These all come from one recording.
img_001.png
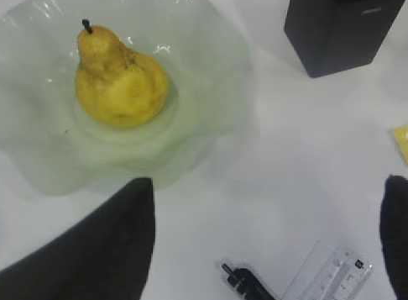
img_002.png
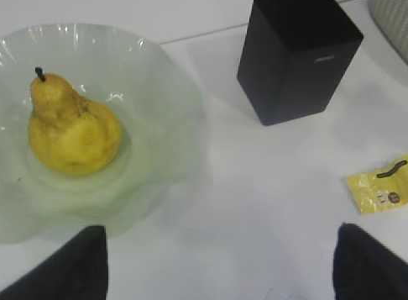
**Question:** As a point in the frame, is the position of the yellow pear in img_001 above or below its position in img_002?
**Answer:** Above

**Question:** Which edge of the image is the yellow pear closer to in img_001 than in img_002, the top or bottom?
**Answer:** Top

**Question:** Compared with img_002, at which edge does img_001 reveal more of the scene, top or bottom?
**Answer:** Bottom

